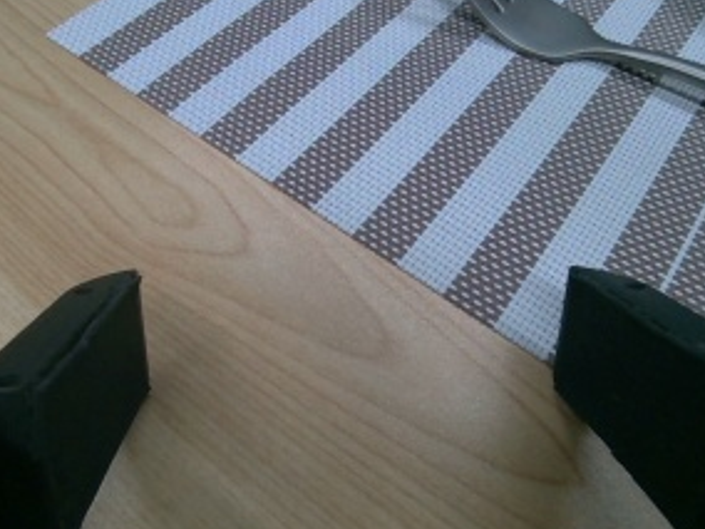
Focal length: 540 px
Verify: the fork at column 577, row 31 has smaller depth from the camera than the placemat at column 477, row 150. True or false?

false

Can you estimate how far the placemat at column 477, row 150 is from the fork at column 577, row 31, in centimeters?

5.2 cm

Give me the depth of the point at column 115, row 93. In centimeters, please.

13.4 cm

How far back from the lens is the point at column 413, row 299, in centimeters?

11.3 cm

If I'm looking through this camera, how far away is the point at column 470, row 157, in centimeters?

13.1 cm

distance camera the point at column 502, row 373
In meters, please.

0.106 m

